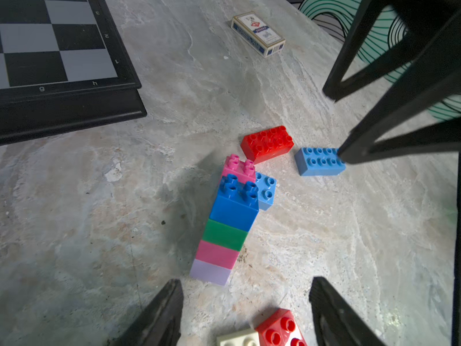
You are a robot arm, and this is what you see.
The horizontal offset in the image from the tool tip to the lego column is 0.5 in to the left.
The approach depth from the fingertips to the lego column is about 2.0 in.
